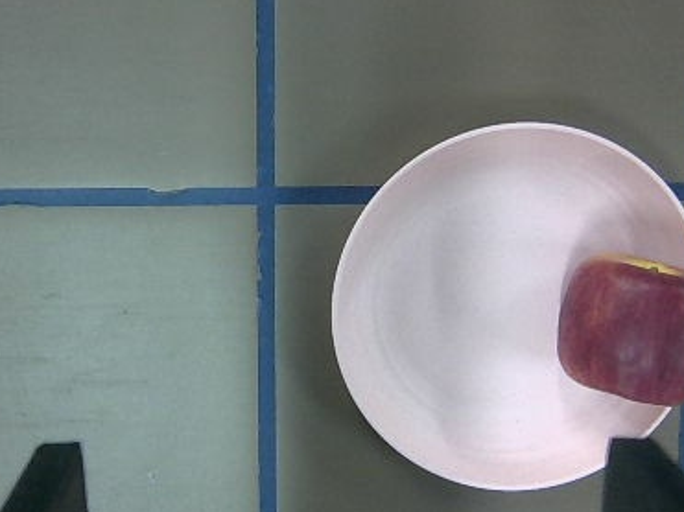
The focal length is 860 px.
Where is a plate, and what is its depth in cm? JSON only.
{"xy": [463, 249], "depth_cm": 46.5}
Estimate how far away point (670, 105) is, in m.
0.46
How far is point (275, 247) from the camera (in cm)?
46.9
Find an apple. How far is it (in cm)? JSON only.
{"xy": [640, 326], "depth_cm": 40.2}
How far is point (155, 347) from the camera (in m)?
0.48
